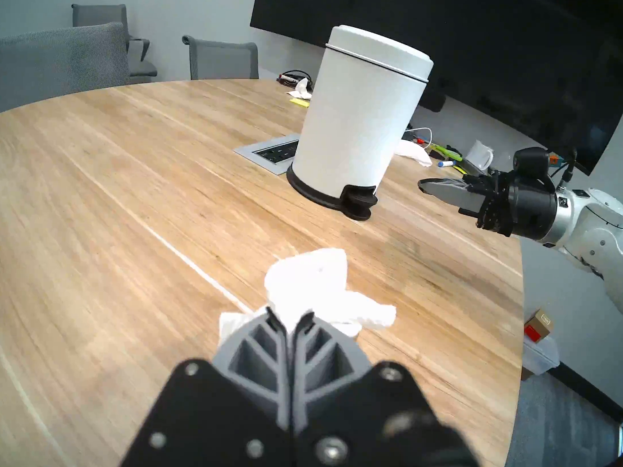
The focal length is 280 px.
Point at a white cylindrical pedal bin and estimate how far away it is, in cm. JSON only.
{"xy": [373, 77], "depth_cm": 36.0}
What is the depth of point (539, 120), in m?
0.838
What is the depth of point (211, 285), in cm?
29.7
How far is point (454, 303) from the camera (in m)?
0.380
